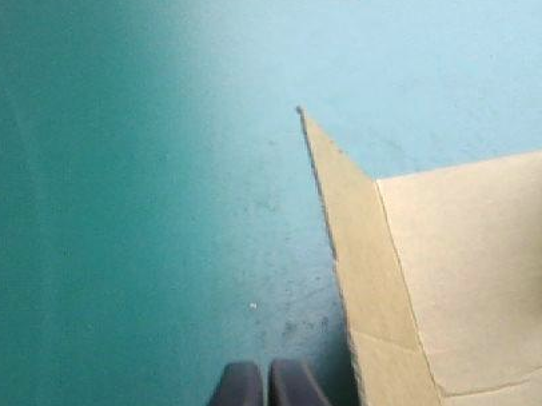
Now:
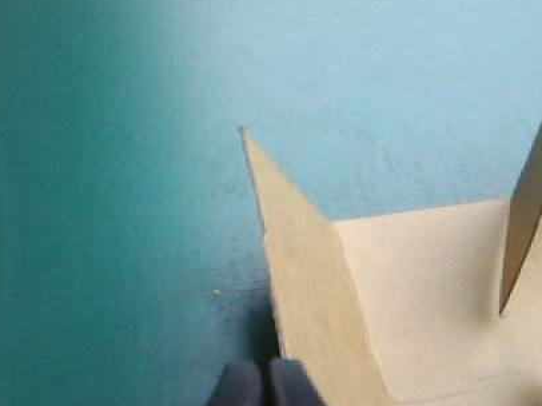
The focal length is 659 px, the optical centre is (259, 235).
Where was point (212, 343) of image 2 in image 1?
[251, 356]
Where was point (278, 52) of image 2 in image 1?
[304, 68]
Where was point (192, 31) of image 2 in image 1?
[219, 50]
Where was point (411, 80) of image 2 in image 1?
[438, 90]
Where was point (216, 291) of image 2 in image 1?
[253, 304]
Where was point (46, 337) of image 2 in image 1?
[87, 353]
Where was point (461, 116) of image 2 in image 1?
[490, 124]
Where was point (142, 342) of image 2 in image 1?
[181, 356]
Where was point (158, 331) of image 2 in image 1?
[197, 345]
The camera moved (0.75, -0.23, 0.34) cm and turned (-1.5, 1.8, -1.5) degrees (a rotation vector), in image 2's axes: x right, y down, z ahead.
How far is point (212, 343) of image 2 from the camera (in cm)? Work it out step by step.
In image 1: (251, 356)
Lens distortion: small
With the camera's turn undone = (251, 356) rotated by (1.5, -1.8, 1.5) degrees = (227, 338)
Shift in x = 227 − 212 = 15 px
Pixels from centre = 227 − 259 = -32 px
Depth = (focal length × move right − pixels from centre × move ahead) / shift = (659 × 0.75 − (-32) × 0.34) / 15 = (494.25 − (-10.88)) / 15 = 505.13 / 15 = 33.7 cm
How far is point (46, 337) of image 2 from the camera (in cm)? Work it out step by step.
In image 1: (87, 353)
Lens distortion: small
With the camera's turn undone = (87, 353) rotated by (1.5, -1.8, 1.5) degrees = (63, 331)
Shift in x = 63 − 46 = 17 px
Pixels from centre = 63 − 259 = -196 px
Depth = (focal length × move right − pixels from centre × move ahead) / shift = (659 × 0.75 − (-196) × 0.34) / 17 = (494.25 − (-66.64)) / 17 = 560.89 / 17 = 33.0 cm
